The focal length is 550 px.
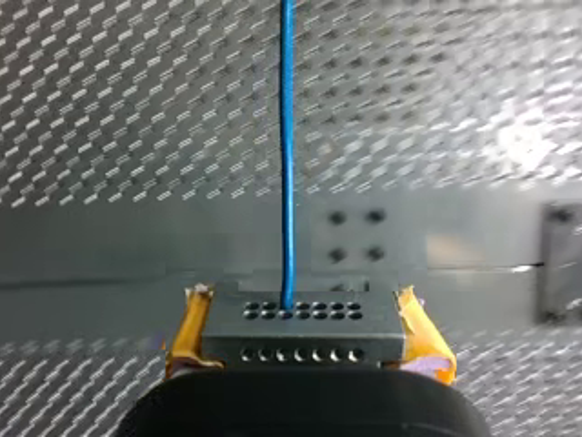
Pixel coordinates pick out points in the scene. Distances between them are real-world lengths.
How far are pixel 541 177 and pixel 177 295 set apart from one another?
30.3 cm

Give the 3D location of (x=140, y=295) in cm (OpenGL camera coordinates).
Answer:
(-12.5, -6.5, -45.6)

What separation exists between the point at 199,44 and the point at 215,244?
155 mm

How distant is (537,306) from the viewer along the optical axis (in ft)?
1.437

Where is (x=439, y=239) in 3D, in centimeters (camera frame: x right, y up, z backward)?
(11.7, -1.7, -43.3)

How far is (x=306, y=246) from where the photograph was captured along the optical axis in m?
0.440

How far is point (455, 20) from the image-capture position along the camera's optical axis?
40.1 centimetres

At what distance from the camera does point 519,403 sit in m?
0.455

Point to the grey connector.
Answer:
(304, 345)

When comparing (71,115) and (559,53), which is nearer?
(559,53)

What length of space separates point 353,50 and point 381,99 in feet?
0.135

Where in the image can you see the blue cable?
[286, 137]

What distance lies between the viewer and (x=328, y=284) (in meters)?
0.445

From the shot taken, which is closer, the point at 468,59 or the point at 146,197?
the point at 468,59

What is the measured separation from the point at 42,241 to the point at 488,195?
0.360 meters

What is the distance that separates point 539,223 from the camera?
426mm

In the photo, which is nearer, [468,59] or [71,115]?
[468,59]

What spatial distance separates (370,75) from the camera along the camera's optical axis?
0.412 metres

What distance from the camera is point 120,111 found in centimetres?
42.9
